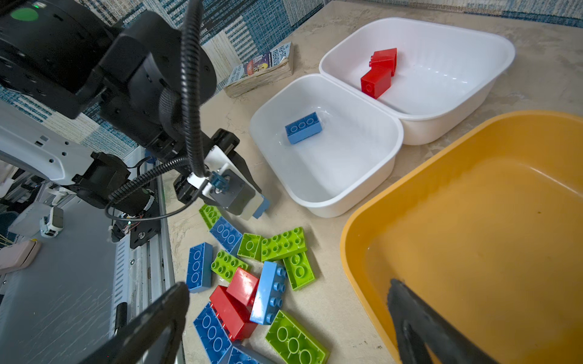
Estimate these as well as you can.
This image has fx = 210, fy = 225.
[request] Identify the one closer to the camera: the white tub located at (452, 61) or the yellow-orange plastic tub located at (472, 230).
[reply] yellow-orange plastic tub
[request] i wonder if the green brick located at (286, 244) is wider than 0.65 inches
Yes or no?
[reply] Yes
